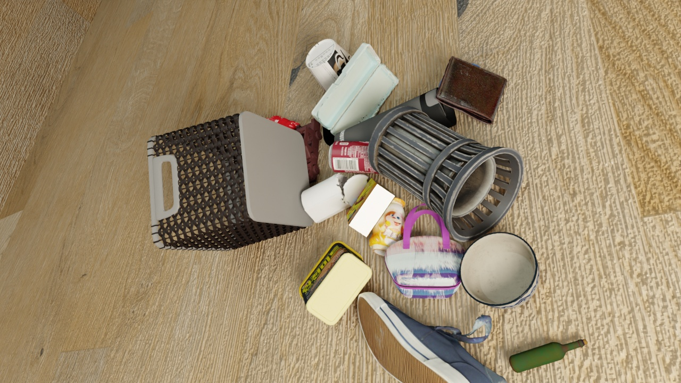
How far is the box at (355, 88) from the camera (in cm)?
108.1
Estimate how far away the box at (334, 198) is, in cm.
101.1
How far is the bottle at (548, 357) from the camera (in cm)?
67.4
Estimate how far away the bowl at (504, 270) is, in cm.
74.3
